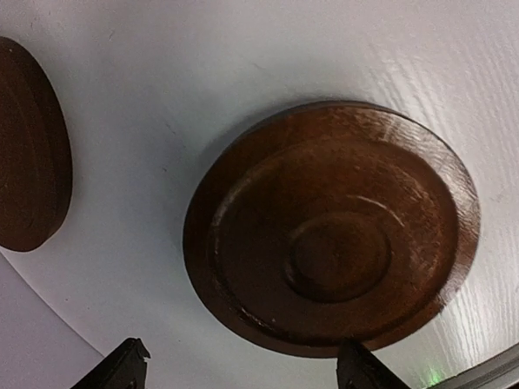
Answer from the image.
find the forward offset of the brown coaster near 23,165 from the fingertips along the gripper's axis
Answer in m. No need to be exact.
0.04 metres

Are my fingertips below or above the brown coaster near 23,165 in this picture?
Below

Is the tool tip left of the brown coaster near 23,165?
No

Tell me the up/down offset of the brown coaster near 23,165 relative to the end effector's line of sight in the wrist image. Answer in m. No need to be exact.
Up: 0.06 metres

